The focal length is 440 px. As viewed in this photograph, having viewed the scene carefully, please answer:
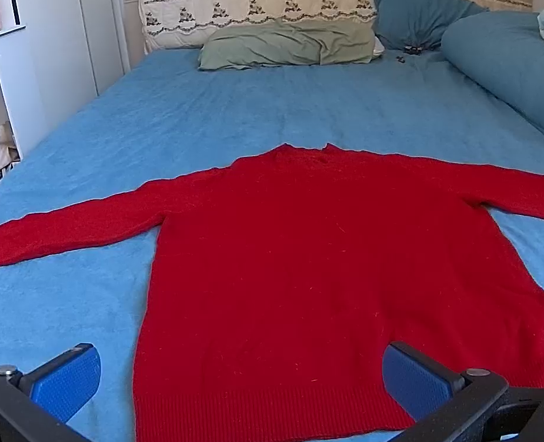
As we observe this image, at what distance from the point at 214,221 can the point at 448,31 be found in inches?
48.23

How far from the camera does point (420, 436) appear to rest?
69 mm

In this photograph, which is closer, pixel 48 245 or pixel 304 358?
pixel 304 358

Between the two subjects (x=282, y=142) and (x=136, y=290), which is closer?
(x=136, y=290)

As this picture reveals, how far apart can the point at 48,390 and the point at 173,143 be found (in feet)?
2.65

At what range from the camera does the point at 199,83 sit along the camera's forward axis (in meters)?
1.31

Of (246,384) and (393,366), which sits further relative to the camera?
(246,384)

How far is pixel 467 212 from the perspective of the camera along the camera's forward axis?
1.891 feet

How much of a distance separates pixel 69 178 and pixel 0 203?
139 millimetres

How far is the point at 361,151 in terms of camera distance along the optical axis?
2.560 ft

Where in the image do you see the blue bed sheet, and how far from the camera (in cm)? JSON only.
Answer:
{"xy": [23, 322], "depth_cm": 42.8}

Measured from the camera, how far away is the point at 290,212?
60.1cm

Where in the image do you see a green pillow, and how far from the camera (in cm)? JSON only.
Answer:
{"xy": [287, 43], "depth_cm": 146.3}

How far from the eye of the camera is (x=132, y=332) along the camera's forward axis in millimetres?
417

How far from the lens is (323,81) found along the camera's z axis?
1255 millimetres

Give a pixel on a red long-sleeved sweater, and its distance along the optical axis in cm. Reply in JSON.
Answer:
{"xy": [305, 275], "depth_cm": 48.0}

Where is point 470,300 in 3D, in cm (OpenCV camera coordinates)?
(21.2, 8.1, 42.7)

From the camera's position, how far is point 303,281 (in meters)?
0.47

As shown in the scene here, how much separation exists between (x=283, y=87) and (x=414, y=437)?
1235 millimetres

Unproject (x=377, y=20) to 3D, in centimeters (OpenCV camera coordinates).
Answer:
(44.6, -83.7, 165.4)
